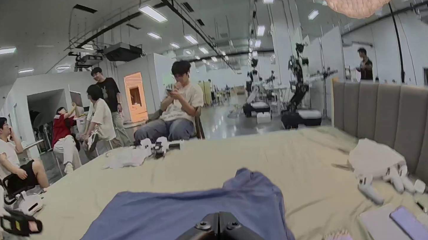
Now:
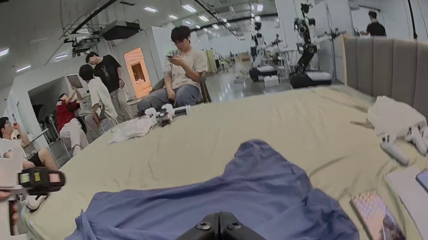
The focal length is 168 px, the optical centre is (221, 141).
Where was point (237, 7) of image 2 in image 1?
[237, 41]
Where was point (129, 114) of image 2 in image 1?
[124, 137]
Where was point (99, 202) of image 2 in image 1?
[94, 225]
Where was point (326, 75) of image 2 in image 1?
[317, 113]
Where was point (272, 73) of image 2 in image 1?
[265, 109]
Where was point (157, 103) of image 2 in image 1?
[153, 134]
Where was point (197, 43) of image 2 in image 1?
[195, 74]
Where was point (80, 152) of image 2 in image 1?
[72, 172]
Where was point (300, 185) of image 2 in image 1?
[278, 225]
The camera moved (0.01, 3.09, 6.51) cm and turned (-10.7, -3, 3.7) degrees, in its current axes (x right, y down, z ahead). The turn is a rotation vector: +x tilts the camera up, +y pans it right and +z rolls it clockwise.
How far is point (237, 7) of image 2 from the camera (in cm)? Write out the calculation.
Same point in image 1: (237, 41)
Lens distortion: too large to triangulate
Estimated depth ~ 607.4 cm
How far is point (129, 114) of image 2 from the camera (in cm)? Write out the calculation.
Same point in image 1: (124, 137)
Lens distortion: too large to triangulate
Estimated depth ~ 264.3 cm
